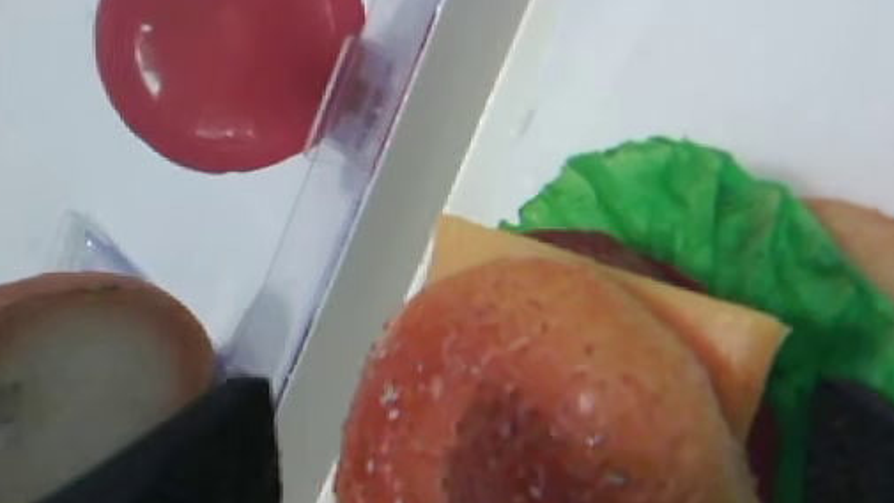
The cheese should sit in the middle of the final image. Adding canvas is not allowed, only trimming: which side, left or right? Left.
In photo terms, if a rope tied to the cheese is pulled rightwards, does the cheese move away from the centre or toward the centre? Away from the centre.
